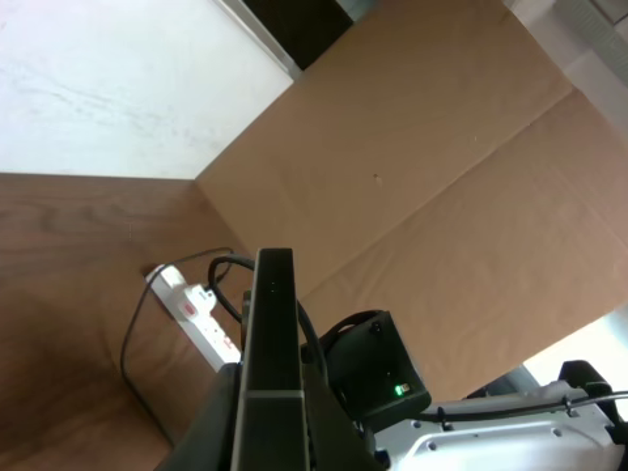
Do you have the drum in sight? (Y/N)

N

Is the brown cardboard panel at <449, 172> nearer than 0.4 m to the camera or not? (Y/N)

N

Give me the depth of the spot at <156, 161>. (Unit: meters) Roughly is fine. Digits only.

0.85

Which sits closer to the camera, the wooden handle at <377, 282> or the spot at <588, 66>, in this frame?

not in view

